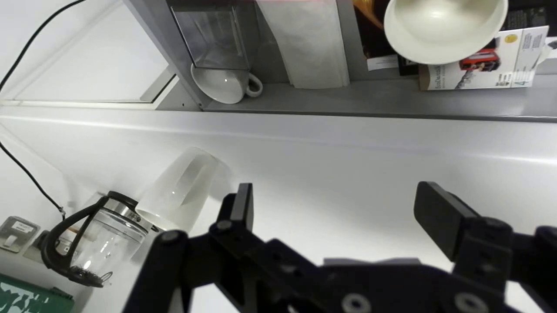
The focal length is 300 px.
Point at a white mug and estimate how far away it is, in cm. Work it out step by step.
Position in the image: (225, 85)
Edges: (195, 82), (262, 90)
Apparent span = sqrt((262 - 195)^2 + (90 - 82)^2) = 67 px
Real span ≈ 11.8 cm
Distance from the camera = focal length * real span / apparent span = 300 * 11.8 / 67 = 52.8 cm
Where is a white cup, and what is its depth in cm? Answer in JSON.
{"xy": [440, 31], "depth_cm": 28.5}
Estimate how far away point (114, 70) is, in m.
0.621
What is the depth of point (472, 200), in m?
0.259
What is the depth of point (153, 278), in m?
0.087
